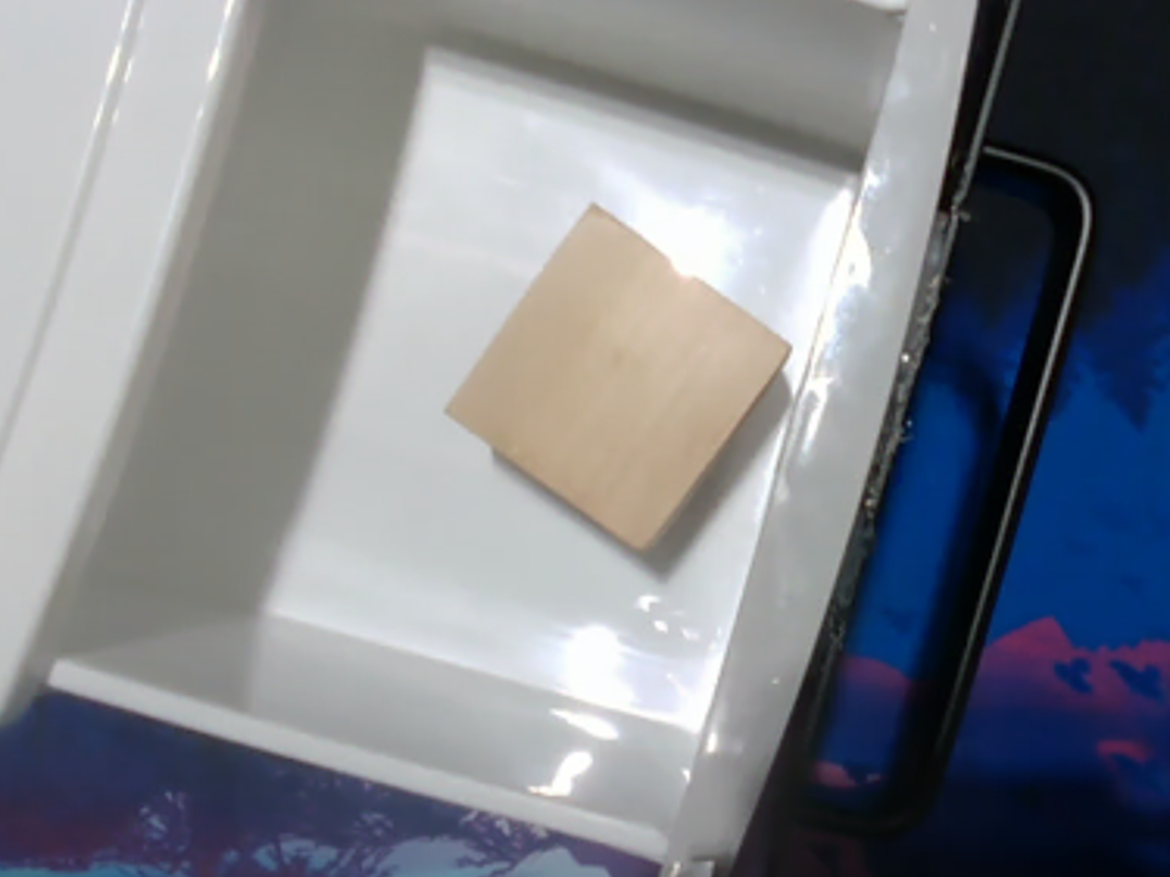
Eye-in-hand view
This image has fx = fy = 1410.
Q1. In the real world, how wide is the wooden block?
A1. 4.8 cm

